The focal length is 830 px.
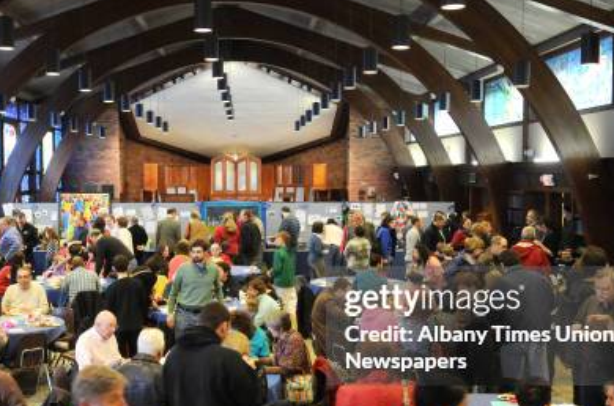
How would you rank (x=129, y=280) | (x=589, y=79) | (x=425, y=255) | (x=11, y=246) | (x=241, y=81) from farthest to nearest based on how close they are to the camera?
(x=241, y=81), (x=589, y=79), (x=11, y=246), (x=425, y=255), (x=129, y=280)

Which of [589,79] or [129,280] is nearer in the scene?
[129,280]

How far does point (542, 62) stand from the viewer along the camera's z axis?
1263 centimetres

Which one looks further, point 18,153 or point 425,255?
point 18,153

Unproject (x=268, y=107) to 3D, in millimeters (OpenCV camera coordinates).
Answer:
(-1269, -3111, 27285)

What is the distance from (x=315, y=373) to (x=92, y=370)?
11.0 ft

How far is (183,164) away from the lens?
29831mm

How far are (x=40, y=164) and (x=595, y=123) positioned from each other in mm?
18077

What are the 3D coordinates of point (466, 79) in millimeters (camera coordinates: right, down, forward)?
(3806, -2957, 20405)

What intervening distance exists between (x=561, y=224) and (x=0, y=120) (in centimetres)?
1494

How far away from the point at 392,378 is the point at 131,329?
13.6 feet

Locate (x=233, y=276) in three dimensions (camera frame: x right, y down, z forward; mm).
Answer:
(-972, 972, 11004)

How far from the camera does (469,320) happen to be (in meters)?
6.38

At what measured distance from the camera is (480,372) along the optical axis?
6481mm

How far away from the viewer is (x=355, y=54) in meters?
19.1

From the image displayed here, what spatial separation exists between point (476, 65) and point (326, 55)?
337 centimetres

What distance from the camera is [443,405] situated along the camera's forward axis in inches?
114

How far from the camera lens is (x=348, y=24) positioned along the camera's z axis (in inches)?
582

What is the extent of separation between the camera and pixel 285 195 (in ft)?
96.9

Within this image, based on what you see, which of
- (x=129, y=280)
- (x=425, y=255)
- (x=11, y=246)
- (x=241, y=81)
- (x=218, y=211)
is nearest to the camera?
(x=129, y=280)

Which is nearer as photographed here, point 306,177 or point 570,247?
point 570,247

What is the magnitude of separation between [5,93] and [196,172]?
1464 cm

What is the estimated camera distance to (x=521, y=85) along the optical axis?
478 inches
